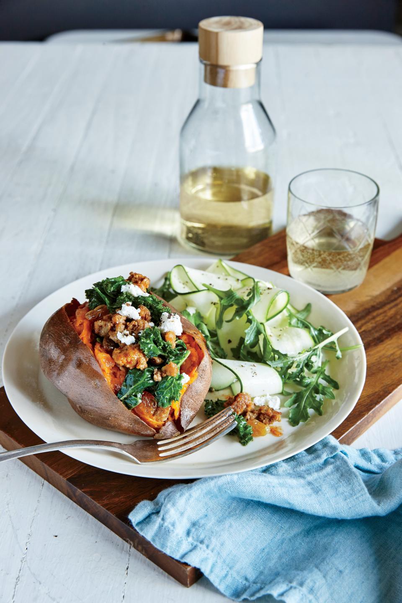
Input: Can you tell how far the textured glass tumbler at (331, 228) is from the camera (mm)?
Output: The textured glass tumbler at (331, 228) is at a depth of 879 mm.
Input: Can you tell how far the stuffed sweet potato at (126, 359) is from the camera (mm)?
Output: The stuffed sweet potato at (126, 359) is at a depth of 670 mm.
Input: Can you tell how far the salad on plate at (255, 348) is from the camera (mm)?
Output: The salad on plate at (255, 348) is at a depth of 765 mm.
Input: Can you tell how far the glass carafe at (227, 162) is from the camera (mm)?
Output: The glass carafe at (227, 162) is at a depth of 929 mm.
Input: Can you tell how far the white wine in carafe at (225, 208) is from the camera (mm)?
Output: The white wine in carafe at (225, 208) is at a depth of 915 mm.
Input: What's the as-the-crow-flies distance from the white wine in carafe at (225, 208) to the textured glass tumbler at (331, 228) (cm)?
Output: The distance of the white wine in carafe at (225, 208) from the textured glass tumbler at (331, 228) is about 9.9 cm.
